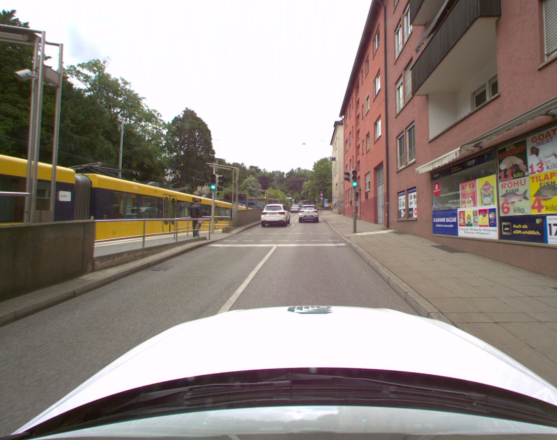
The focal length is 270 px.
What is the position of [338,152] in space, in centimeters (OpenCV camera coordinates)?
(889, -965, 3785)

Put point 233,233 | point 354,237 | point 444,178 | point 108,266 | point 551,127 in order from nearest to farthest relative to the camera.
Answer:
point 551,127 < point 108,266 < point 444,178 < point 354,237 < point 233,233

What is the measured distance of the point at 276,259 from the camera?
7.63 metres

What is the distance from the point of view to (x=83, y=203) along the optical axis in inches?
402

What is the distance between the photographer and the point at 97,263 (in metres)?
6.21

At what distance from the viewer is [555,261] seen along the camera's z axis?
14.2 ft

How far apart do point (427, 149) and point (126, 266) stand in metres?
9.99

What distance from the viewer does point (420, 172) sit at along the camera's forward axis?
351 inches

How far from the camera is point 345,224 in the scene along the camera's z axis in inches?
714

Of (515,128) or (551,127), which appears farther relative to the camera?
(515,128)

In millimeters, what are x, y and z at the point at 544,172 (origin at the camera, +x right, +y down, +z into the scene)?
(4947, -858, 4465)

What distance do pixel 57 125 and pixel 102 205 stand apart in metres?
5.90

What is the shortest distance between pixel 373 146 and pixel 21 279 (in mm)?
17251

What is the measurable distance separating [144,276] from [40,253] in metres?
1.82

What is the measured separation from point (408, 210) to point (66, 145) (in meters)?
30.2

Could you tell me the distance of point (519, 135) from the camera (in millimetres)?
4932

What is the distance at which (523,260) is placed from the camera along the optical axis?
504cm

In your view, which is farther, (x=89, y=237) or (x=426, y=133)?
(x=426, y=133)

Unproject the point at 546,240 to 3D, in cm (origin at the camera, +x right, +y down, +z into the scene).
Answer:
(492, 38, 446)

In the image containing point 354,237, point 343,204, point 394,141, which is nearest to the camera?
point 354,237

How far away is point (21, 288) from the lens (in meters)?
4.74

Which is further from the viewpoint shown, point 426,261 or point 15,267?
point 426,261

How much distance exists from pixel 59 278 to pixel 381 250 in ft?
23.9
